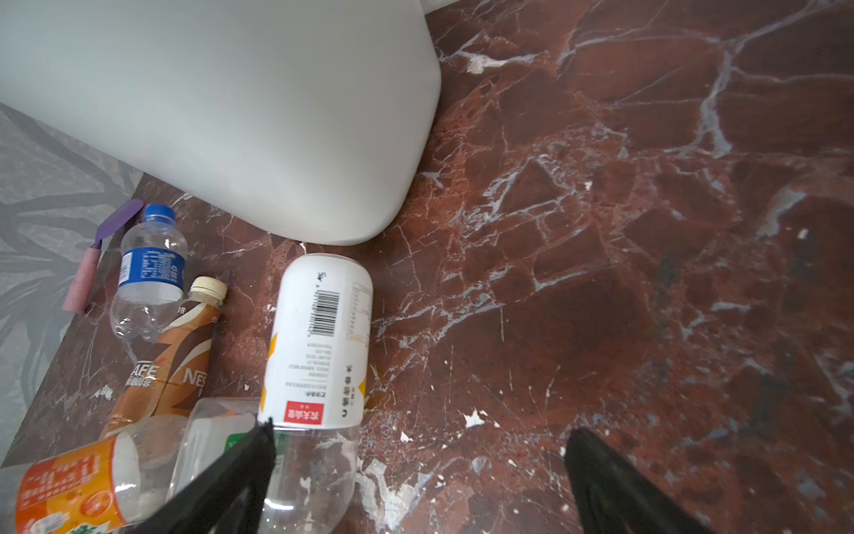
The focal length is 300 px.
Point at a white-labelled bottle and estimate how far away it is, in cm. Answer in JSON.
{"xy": [143, 308], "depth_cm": 33.8}
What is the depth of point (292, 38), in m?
0.146
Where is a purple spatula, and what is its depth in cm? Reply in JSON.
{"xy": [84, 279], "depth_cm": 49.5}
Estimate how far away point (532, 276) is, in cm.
20.5
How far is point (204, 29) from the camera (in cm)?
11.9
